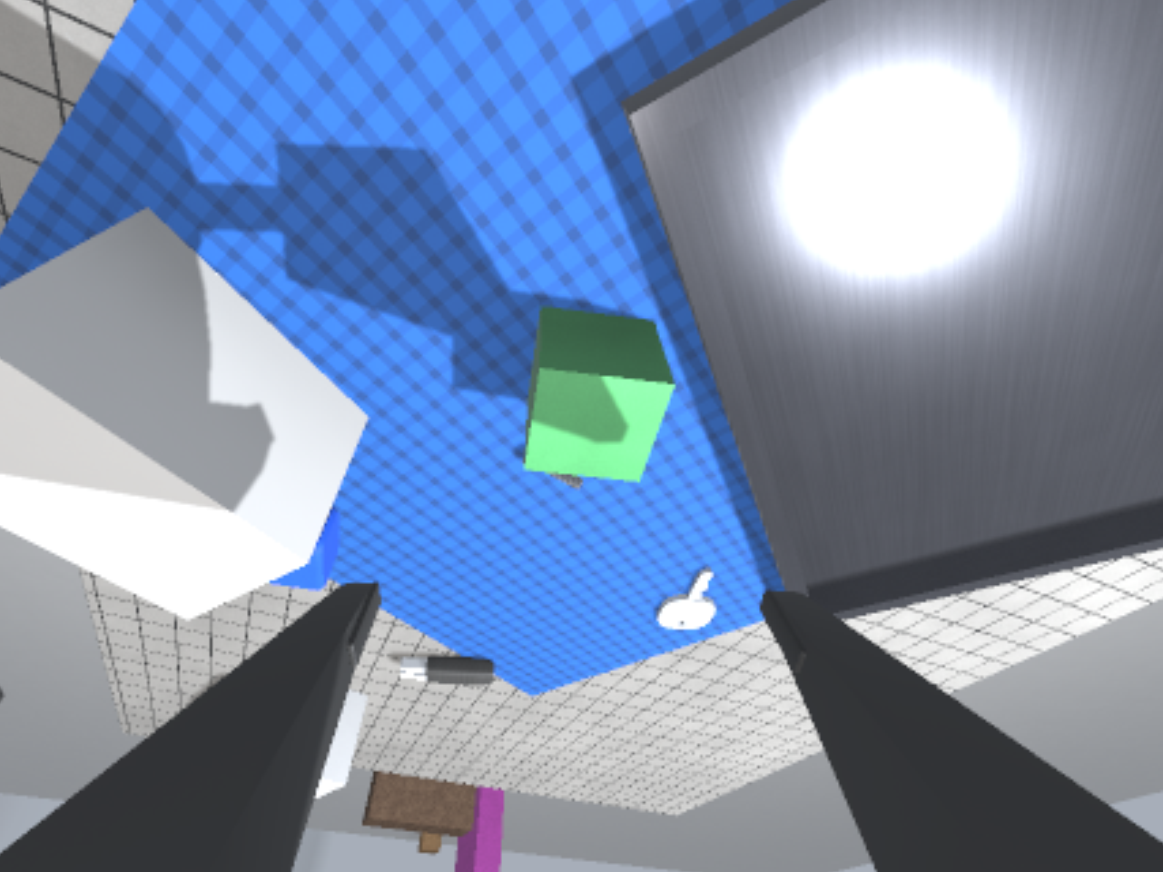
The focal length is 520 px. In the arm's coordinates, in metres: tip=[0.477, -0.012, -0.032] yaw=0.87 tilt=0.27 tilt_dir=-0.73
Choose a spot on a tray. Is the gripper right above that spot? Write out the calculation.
Tray: at (968, 262)
Where the gripper would land: (566, 454)
Error right in the picture ≈ 0.112 m
Error up in the picture ≈ 0.046 m
Picture right, in the arm's axes = (cos(yaw), sin(yaw)) = (cos(0.87), sin(0.87)) = (0.645, 0.764)
Picture up, in the arm's axes = (-sin(yaw), cos(yaw)) = (-0.764, 0.645)
Move = error right * picture right + error up * picture up = 0.112 * (0.645, 0.764) + 0.046 * (-0.764, 0.645) = (0.037, 0.115) m
New position = tip + move = (0.477, -0.012) + (0.037, 0.115) = (0.514, 0.103) m
Length of the move = sqrt(0.037^2 + 0.115^2) = 0.121 m
Lined up (within 0.02 m)? 0.121 >= 0.02, so no
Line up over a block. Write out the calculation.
Block: at (123, 421)
Where the gripper would land: (566, 454)
Error right in the picture ≈ -0.100 m
Error up in the picture ≈ 0.028 m
Picture right, in the arm's axes = (cos(yaw), sin(yaw)) = (cos(0.87), sin(0.87)) = (0.645, 0.764)
Picture up, in the arm's axes = (-sin(yaw), cos(yaw)) = (-0.764, 0.645)
Move = error right * picture right + error up * picture up = -0.100 * (0.645, 0.764) + 0.028 * (-0.764, 0.645) = (-0.086, -0.058) m
New position = tip + move = (0.477, -0.012) + (-0.086, -0.058) = (0.391, -0.070) m
Length of the move = sqrt((-0.086)^2 + (-0.058)^2) = 0.104 m
Already lined up (within 0.02 m)? 0.104 >= 0.02, so no
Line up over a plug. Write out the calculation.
Plug: at (448, 668)
Where the gripper would land: (566, 454)
Error right in the picture ≈ -0.057 m
Error up in the picture ≈ -0.190 m
Picture right, in the arm's axes = (cos(yaw), sin(yaw)) = (cos(0.87), sin(0.87)) = (0.645, 0.764)
Picture up, in the arm's axes = (-sin(yaw), cos(yaw)) = (-0.764, 0.645)
Move = error right * picture right + error up * picture up = -0.057 * (0.645, 0.764) + (-0.190) * (-0.764, 0.645) = (0.108, -0.166) m
New position = tip + move = (0.477, -0.012) + (0.108, -0.166) = (0.585, -0.178) m
Length of the move = sqrt(0.108^2 + (-0.166)^2) = 0.198 m
Already lined up (within 0.02 m)? 0.198 >= 0.02, so no
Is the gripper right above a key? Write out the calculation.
Key: at (687, 606)
Where the gripper would land: (566, 454)
Error right in the picture ≈ 0.071 m
Error up in the picture ≈ -0.129 m
Picture right, in the arm's axes = (cos(yaw), sin(yaw)) = (cos(0.87), sin(0.87)) = (0.645, 0.764)
Picture up, in the arm's axes = (-sin(yaw), cos(yaw)) = (-0.764, 0.645)
Move = error right * picture right + error up * picture up = 0.071 * (0.645, 0.764) + (-0.129) * (-0.764, 0.645) = (0.144, -0.029) m
New position = tip + move = (0.477, -0.012) + (0.144, -0.029) = (0.621, -0.041) m
Length of the move = sqrt(0.144^2 + (-0.029)^2) = 0.147 m
Lined up (within 0.02 m)? 0.147 >= 0.02, so no
